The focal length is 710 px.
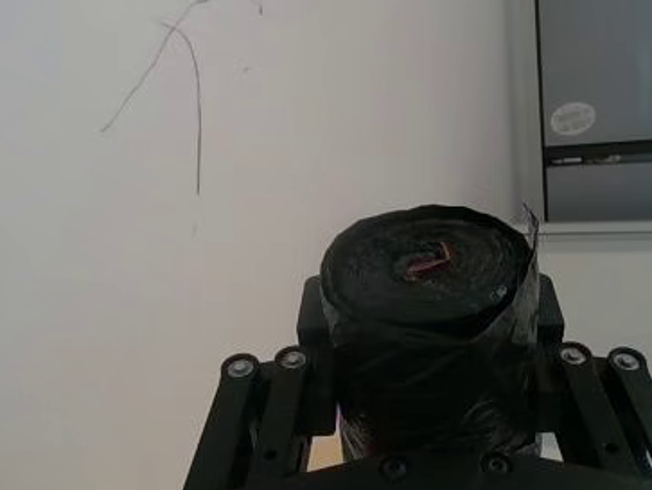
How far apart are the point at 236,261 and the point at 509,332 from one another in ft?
1.269

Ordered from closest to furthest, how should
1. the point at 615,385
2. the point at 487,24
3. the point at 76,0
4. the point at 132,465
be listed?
the point at 615,385
the point at 76,0
the point at 132,465
the point at 487,24

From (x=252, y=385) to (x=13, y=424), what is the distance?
0.277 m

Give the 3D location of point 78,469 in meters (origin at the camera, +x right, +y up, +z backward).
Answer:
(-0.141, -0.129, -0.422)

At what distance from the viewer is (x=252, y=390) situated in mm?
156

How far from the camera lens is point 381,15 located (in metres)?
0.672

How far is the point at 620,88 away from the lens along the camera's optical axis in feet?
3.619

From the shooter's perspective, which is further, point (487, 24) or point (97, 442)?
point (487, 24)

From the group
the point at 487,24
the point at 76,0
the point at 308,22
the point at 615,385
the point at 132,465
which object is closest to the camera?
the point at 615,385

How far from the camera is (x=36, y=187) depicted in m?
0.375

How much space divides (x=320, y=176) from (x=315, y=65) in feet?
0.303

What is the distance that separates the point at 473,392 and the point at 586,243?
3.016 feet

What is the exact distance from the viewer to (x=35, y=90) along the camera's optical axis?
0.366 metres

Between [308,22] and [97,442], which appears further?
[308,22]

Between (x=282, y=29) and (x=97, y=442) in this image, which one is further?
(x=282, y=29)

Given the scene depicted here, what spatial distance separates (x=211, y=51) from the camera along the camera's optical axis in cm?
46.6

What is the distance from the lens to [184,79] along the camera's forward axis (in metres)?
0.450

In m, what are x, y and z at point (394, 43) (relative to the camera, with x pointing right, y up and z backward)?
(0.069, 0.201, -0.703)

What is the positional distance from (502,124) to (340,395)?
96.2 centimetres

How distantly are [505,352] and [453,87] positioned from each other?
75.9 cm

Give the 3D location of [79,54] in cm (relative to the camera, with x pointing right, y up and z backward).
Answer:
(-12.7, 10.0, -38.4)

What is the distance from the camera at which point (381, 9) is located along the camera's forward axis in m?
0.671

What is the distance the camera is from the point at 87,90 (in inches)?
15.43
